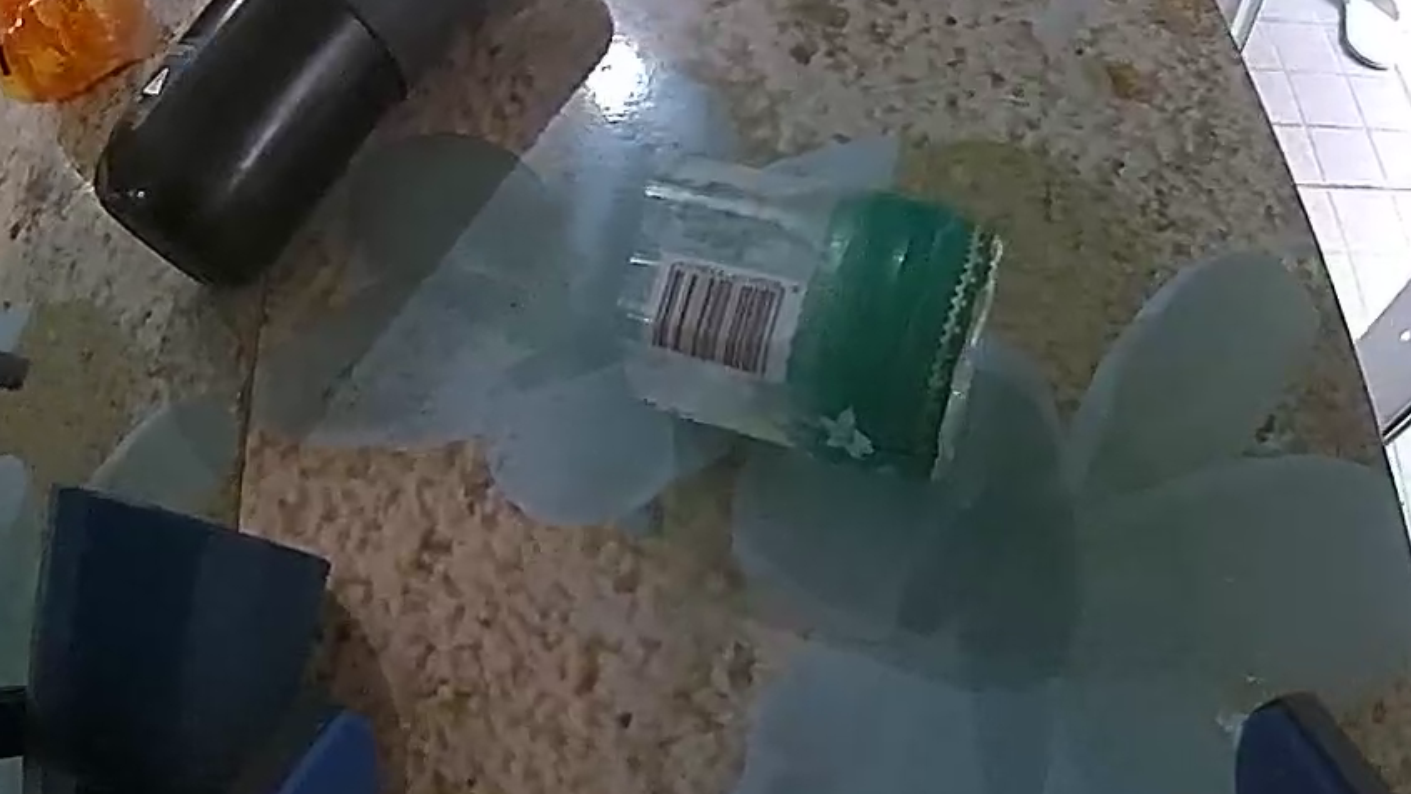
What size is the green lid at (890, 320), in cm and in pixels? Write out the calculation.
Real size: about 5.9 cm
Endpoints: (848, 463), (926, 203)
Apparent size = sqrt((926 - 848)^2 + (463 - 203)^2) = 271 px
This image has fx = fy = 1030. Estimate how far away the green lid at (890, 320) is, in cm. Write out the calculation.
Depth = focal length * real size / apparent size = 1030 * 5.9 / 271 = 22.4 cm
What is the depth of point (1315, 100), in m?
1.23
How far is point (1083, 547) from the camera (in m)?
0.25
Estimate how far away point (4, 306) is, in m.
0.30
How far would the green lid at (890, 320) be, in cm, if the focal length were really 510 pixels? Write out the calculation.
Depth = focal length * real size / apparent size = 510 * 5.9 / 271 = 11.1 cm
